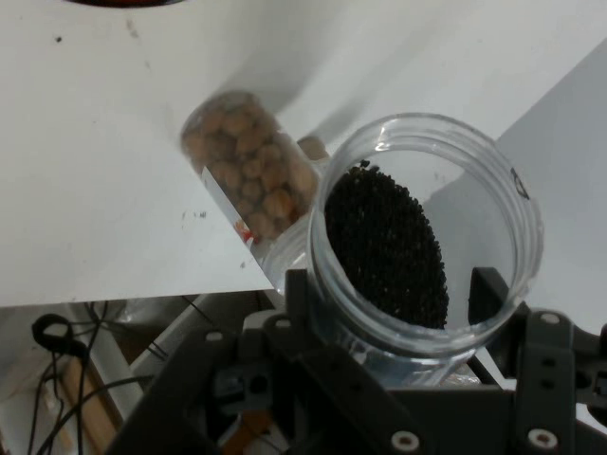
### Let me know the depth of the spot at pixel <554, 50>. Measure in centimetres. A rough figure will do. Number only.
62

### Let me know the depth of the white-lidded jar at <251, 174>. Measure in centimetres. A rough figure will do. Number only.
34

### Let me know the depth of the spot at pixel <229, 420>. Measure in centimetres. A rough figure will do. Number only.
14

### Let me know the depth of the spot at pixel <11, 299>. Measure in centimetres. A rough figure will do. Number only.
40

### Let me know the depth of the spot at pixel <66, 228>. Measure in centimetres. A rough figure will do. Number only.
37

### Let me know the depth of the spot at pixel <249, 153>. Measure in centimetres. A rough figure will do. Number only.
34

